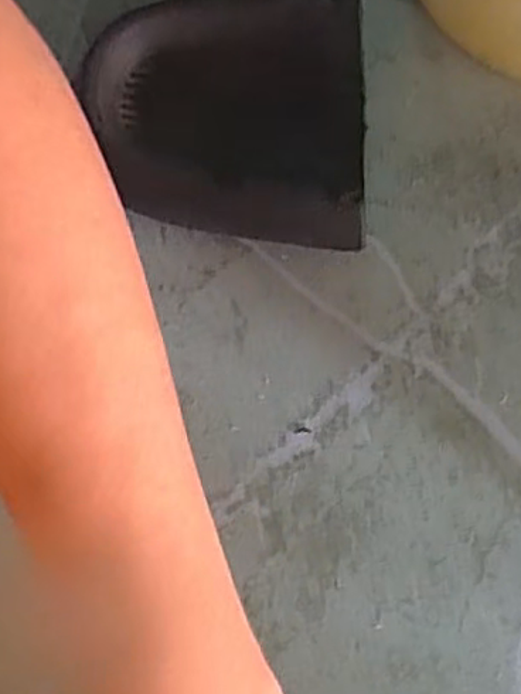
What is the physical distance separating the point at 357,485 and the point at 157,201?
0.125 m

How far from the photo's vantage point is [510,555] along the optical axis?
289 mm

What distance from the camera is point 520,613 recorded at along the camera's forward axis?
0.285 meters

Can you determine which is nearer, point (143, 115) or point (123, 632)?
point (123, 632)

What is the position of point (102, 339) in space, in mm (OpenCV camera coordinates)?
(-38, -2, 206)

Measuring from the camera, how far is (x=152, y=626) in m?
0.195

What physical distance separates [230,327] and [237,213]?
44 mm

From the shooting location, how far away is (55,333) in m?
0.202

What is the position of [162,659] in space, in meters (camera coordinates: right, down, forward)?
(-0.022, 0.071, 0.193)

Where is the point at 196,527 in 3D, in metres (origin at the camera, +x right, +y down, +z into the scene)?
(-0.016, 0.045, 0.212)

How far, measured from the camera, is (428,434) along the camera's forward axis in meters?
0.300

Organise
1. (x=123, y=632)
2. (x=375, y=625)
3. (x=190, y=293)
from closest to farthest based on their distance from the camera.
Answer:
(x=123, y=632) < (x=375, y=625) < (x=190, y=293)

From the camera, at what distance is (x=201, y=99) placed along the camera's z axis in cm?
30.9

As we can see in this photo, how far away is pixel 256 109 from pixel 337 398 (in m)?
0.110

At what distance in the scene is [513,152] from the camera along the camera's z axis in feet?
1.059

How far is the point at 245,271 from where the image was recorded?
0.317m

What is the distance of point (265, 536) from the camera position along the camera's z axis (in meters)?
0.298

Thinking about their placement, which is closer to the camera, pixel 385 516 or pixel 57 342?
pixel 57 342

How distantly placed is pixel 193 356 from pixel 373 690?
0.440 feet

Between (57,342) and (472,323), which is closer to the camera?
(57,342)

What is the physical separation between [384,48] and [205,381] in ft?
0.511

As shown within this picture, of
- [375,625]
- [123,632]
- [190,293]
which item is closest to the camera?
[123,632]

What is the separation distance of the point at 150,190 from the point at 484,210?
0.417ft
